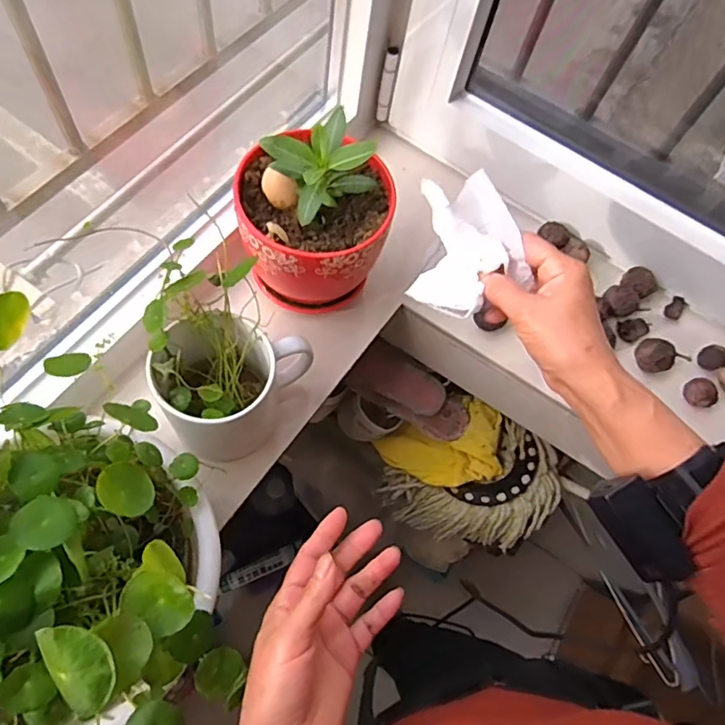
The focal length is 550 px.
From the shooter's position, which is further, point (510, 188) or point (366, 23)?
point (510, 188)

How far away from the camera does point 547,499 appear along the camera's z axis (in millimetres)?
756

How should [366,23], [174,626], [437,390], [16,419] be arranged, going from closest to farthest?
1. [174,626]
2. [16,419]
3. [366,23]
4. [437,390]

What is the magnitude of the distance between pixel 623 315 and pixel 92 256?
0.630 m

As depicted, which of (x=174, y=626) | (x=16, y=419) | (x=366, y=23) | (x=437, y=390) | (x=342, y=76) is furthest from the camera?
(x=437, y=390)

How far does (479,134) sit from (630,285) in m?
0.242

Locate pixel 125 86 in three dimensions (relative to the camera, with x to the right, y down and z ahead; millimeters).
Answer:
(-374, -433, 875)

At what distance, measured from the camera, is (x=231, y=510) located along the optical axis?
1.636 ft

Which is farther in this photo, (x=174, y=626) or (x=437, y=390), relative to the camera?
(x=437, y=390)

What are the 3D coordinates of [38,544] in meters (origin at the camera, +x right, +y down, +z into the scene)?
(-0.181, 0.101, 0.295)

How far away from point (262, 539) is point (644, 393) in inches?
38.58

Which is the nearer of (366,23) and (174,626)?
(174,626)

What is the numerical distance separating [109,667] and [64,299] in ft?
1.602

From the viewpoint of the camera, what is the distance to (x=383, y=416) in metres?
0.744

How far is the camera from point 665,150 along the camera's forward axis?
78.8 centimetres

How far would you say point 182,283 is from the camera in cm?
43.4

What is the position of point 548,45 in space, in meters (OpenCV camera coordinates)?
(0.264, -0.451, 0.818)

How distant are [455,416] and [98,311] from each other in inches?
18.72

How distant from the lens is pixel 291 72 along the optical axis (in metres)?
0.712

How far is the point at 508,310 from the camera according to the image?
39.9cm

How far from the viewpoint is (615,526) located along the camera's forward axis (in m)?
0.355

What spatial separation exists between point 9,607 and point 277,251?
32.3 cm

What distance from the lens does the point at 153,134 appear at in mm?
752
